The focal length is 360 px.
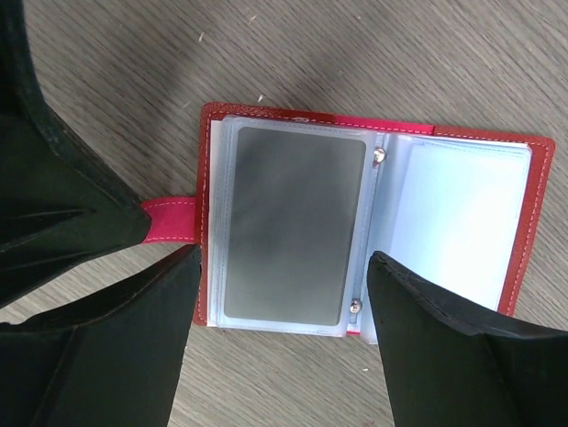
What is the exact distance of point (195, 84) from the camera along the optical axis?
0.154 metres

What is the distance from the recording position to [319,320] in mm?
170

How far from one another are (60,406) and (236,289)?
103 mm

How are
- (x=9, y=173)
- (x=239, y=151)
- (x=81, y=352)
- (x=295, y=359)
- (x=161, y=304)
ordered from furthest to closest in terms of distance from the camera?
(x=295, y=359) > (x=239, y=151) > (x=161, y=304) > (x=9, y=173) > (x=81, y=352)

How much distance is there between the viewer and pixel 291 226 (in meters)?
0.159

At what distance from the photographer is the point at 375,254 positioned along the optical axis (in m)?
0.140

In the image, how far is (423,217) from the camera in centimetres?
16.0

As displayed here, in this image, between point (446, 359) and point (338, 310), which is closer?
point (446, 359)

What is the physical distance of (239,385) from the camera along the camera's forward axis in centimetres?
18.4

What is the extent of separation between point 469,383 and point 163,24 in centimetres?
16.1

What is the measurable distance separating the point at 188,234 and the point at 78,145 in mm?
72

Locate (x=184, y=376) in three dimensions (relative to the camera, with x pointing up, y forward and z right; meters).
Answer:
(-0.083, 0.181, -0.050)

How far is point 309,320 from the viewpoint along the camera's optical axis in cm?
17.0

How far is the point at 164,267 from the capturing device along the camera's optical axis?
11.8 centimetres

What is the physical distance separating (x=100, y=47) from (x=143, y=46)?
0.018 metres

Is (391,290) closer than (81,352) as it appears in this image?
No

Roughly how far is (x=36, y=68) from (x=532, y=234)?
23.7 cm

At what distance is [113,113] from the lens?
15.5cm

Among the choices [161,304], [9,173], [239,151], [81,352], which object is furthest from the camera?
[239,151]

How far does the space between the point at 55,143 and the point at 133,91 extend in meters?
0.081

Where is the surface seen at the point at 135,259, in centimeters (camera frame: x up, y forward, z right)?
(-2.1, 16.8, -6.9)

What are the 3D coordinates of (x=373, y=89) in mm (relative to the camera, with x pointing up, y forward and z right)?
(54, 157, 39)

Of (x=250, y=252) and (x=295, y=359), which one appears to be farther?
(x=295, y=359)
